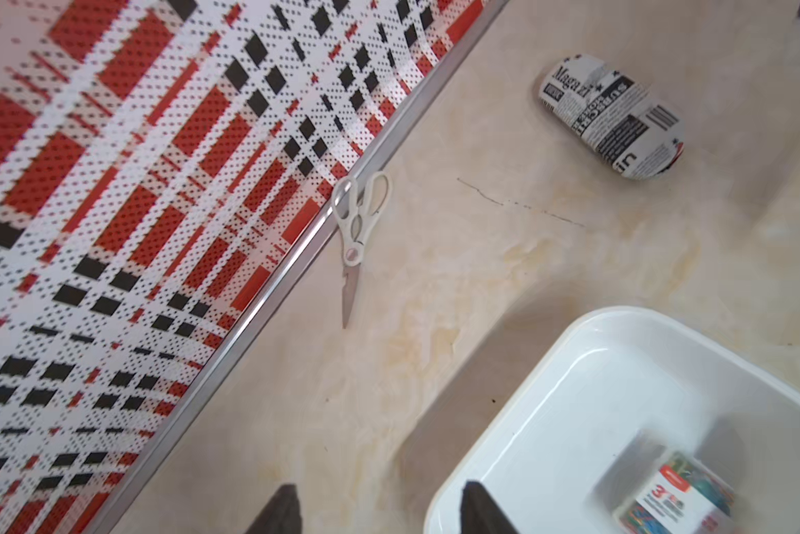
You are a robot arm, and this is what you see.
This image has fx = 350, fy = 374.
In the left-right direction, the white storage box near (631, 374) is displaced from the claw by 20.9cm right.
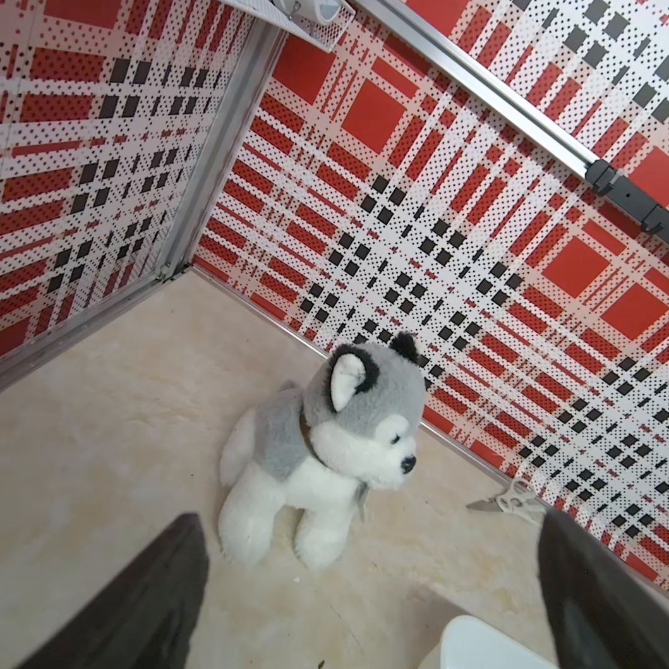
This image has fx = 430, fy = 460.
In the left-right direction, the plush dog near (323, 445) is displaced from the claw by 3.9cm left.
